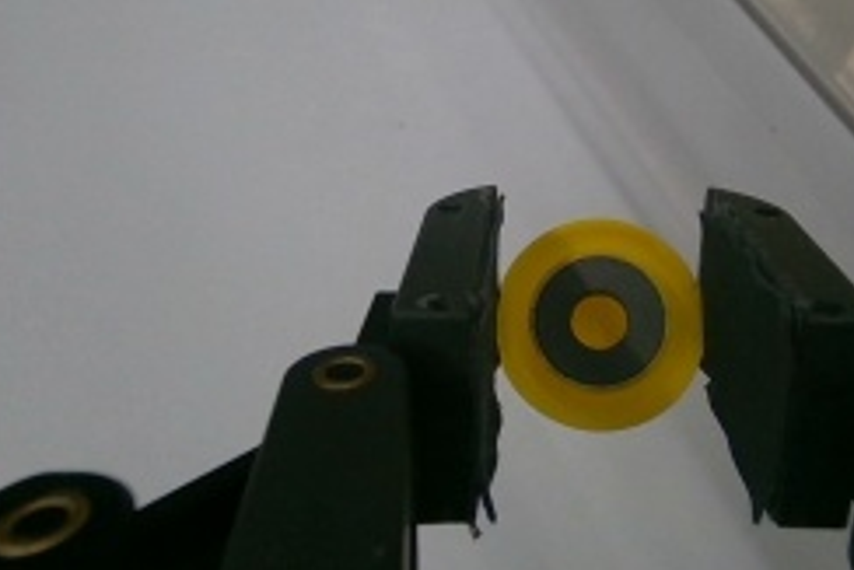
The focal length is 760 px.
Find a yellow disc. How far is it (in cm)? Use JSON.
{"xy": [600, 298], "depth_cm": 9.0}
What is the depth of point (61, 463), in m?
0.19
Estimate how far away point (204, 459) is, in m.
0.19
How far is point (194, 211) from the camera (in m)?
0.22
